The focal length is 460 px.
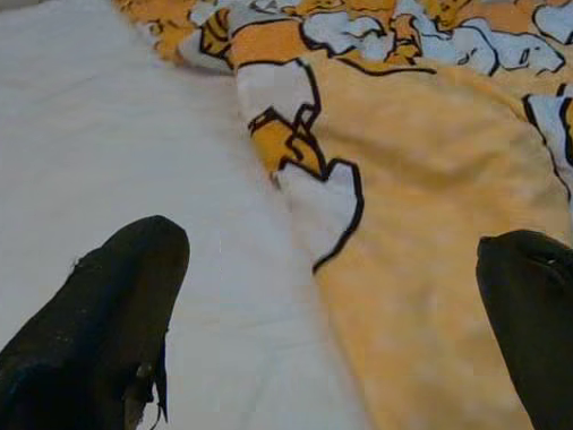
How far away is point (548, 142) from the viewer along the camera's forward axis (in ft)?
1.086

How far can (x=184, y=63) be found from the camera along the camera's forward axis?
629 millimetres

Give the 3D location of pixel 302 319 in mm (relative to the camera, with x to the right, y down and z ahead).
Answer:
(11, 66, 293)

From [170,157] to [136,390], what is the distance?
0.398 meters

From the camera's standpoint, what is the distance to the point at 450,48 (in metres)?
0.524

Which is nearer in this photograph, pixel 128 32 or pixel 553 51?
pixel 553 51

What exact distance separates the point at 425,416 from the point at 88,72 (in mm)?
619

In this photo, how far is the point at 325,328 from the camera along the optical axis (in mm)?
287

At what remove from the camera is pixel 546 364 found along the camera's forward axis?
7.5cm

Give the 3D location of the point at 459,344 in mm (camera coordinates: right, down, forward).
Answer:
(98, 74, 261)

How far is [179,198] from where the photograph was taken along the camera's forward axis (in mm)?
401

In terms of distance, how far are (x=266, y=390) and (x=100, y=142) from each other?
34.5 cm

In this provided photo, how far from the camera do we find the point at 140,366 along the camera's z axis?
2.98 inches

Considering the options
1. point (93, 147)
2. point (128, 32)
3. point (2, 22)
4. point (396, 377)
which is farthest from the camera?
point (2, 22)

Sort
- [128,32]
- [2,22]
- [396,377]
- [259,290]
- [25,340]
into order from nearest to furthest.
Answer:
[25,340]
[396,377]
[259,290]
[128,32]
[2,22]

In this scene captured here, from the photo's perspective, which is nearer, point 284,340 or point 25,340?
point 25,340

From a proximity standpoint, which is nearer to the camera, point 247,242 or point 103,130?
point 247,242

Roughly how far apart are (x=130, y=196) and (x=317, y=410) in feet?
0.832

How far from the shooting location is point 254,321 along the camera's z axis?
296mm

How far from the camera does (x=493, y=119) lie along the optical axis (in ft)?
1.070

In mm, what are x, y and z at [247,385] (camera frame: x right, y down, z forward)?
(-22, 98, 265)

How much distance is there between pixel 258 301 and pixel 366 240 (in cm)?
8.2

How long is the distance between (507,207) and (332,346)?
149 millimetres
